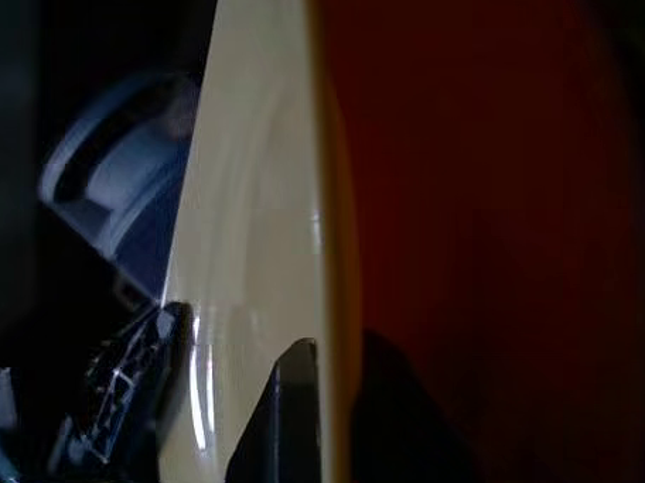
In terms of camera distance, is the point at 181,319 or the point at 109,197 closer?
the point at 181,319

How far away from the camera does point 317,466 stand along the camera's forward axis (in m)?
0.072

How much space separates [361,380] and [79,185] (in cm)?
51.6

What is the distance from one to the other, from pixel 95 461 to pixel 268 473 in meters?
0.213

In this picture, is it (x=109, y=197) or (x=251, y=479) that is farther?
(x=109, y=197)

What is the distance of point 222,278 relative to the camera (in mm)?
213

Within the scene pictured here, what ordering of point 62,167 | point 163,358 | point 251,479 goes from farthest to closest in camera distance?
point 62,167 > point 163,358 > point 251,479

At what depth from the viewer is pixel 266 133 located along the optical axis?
19.0 centimetres

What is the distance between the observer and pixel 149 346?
245mm

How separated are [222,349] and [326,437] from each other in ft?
0.454

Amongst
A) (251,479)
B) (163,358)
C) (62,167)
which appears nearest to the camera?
(251,479)

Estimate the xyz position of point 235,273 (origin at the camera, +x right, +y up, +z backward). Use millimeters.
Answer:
(-32, -11, -206)

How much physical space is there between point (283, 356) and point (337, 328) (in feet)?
0.040

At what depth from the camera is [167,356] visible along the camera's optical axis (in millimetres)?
247

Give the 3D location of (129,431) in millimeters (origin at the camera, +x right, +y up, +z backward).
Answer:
(-85, -83, -243)

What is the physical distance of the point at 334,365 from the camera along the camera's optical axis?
8.0 centimetres

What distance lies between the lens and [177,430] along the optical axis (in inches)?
9.29

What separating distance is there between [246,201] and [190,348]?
7.6 cm

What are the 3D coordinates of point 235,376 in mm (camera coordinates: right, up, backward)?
(-31, -47, -198)

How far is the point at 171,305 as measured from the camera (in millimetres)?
249

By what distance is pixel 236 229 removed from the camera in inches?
8.13

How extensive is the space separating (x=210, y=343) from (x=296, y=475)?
0.150m

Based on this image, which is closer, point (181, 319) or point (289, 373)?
point (289, 373)
